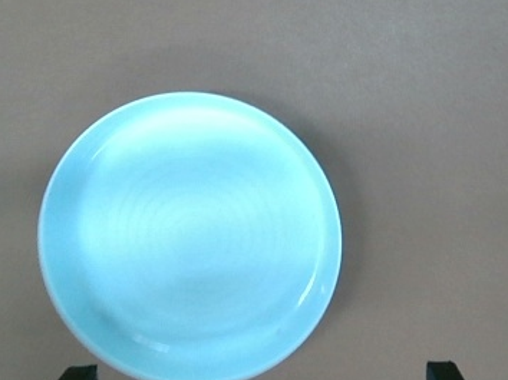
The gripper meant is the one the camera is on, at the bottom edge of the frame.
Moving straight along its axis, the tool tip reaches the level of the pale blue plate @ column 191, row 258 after 19.4 cm.
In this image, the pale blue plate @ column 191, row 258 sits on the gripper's left.
